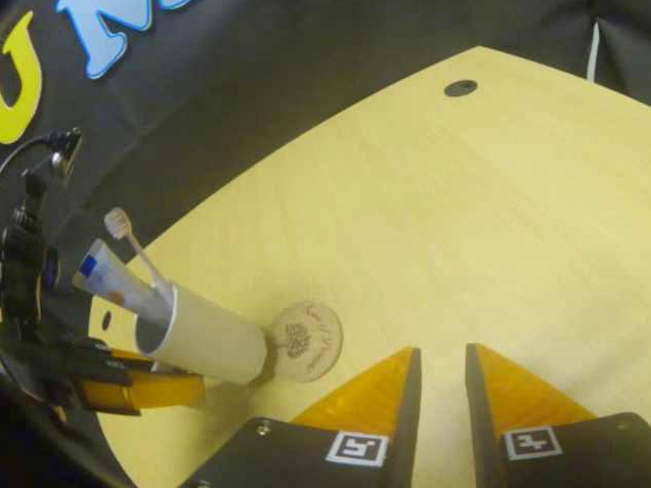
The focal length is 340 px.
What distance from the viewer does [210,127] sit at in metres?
0.572

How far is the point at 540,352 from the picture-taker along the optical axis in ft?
0.622

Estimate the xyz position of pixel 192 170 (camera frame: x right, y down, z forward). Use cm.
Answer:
(-27.9, -16.1, 63.7)

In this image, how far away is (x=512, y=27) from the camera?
17.93 inches

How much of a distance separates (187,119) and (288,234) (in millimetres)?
339

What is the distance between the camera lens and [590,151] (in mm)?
255

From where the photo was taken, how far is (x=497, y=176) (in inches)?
12.07

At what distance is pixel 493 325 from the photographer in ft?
0.735

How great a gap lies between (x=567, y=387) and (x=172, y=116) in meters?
0.689

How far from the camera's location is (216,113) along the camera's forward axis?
1.815ft

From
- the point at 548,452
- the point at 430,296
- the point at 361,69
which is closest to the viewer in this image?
the point at 548,452

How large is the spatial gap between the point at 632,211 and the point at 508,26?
0.532 meters

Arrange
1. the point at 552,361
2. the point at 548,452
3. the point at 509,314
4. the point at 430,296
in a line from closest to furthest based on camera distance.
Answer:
1. the point at 548,452
2. the point at 552,361
3. the point at 509,314
4. the point at 430,296

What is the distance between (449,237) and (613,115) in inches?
10.74

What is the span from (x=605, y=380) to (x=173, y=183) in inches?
29.49

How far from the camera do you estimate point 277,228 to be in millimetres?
463

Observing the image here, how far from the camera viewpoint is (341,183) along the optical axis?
1.471ft

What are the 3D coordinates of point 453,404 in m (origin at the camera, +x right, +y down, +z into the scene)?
(0.085, 0.135, 0.208)

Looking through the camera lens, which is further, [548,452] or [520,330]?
[520,330]

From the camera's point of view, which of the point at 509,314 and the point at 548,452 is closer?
the point at 548,452

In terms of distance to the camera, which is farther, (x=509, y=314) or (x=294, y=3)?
(x=294, y=3)

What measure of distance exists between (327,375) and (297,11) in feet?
1.896

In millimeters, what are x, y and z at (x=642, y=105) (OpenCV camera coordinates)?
(366, -198, 239)
